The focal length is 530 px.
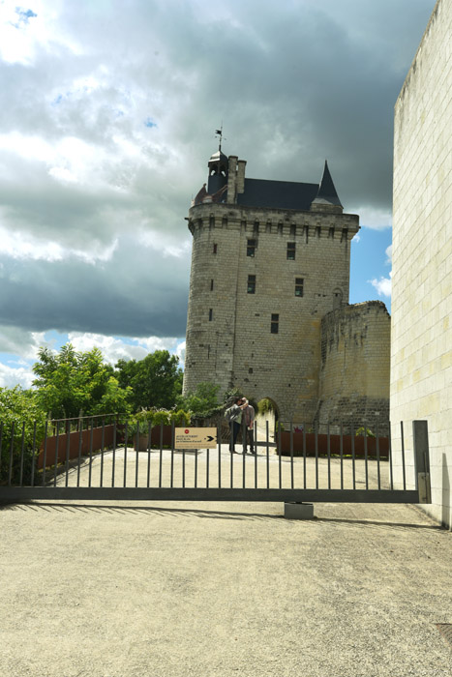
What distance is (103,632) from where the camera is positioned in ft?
10.3

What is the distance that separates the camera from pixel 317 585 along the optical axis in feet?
13.6

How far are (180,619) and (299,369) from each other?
3386cm

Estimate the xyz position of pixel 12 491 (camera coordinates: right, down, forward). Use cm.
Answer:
(-289, 208, 720)

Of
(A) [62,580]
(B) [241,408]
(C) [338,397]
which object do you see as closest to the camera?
(A) [62,580]

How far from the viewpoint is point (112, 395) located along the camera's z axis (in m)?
17.5

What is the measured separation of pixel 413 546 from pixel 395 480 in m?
3.58

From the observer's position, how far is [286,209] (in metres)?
38.7

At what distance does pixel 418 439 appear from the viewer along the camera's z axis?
23.8ft

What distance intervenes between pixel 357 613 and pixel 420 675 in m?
0.86

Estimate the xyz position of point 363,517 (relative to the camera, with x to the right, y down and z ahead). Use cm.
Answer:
(188, 246, 728)

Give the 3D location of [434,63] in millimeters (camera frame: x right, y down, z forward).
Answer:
(3059, -4048, 7816)

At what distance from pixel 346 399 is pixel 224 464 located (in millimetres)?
20380

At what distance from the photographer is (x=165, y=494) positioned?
22.7 feet

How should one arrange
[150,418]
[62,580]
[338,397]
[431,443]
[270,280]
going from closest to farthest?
[62,580] < [431,443] < [150,418] < [338,397] < [270,280]

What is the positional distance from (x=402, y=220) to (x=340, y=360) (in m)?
23.9

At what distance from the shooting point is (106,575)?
4266 mm

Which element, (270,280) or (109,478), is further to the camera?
(270,280)

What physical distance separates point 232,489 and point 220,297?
3047 centimetres

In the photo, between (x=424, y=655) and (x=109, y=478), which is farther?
(x=109, y=478)

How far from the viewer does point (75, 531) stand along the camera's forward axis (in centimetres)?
586

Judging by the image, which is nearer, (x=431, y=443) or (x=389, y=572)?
(x=389, y=572)

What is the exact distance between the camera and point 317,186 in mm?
42500
